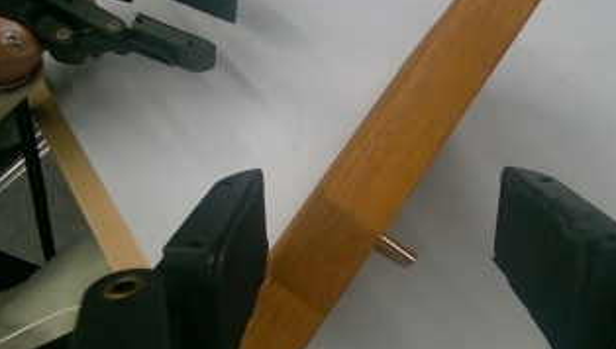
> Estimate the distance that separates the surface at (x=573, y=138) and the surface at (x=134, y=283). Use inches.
Straight line: 8.4 in.
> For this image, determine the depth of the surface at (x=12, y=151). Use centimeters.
Roughly 150.6 cm from the viewpoint.
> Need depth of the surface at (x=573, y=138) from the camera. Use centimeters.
Close to 20.4 cm.
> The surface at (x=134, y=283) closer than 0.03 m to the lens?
Nope.
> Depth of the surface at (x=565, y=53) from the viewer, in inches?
Around 8.6 in.
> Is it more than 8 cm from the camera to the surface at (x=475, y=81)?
Yep.
